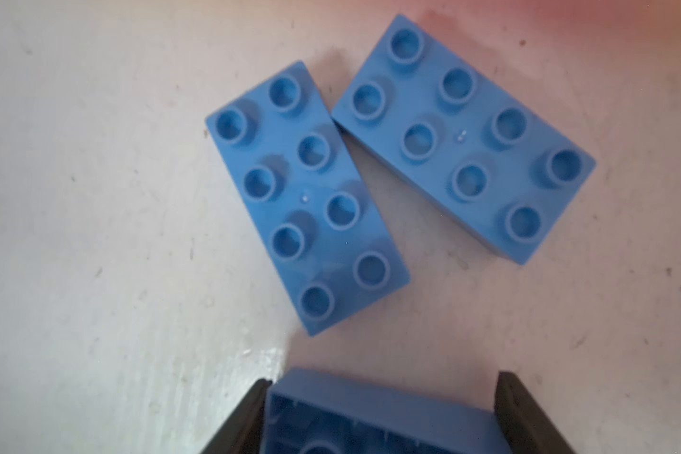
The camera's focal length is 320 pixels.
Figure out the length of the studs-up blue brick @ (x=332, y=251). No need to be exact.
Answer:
63 mm
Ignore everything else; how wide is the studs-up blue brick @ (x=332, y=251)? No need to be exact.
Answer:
31 mm
